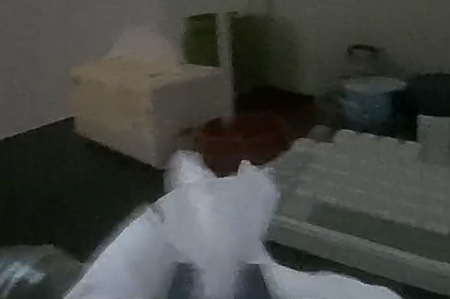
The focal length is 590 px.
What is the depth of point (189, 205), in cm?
14.6
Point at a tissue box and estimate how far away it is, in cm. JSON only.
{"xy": [128, 105], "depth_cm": 50.7}
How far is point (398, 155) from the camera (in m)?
0.402
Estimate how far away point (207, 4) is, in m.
0.772
